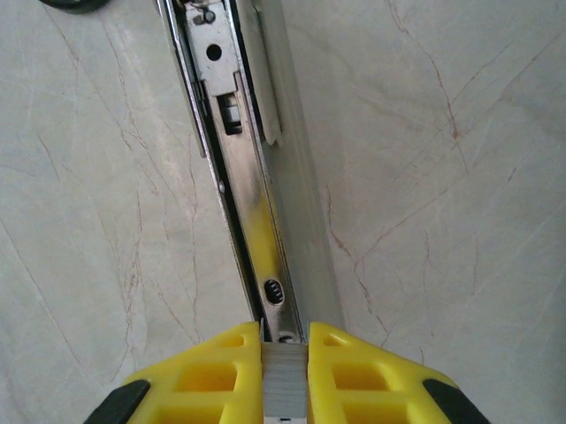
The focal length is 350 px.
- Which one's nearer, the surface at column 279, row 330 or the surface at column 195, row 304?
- The surface at column 279, row 330 is nearer.
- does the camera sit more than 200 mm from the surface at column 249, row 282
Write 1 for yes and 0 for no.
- 0
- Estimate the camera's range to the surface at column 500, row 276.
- Somewhere near 127 mm.
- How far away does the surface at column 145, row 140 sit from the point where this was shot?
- Somewhere near 127 mm.
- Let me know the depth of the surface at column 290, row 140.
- The surface at column 290, row 140 sits about 115 mm away.
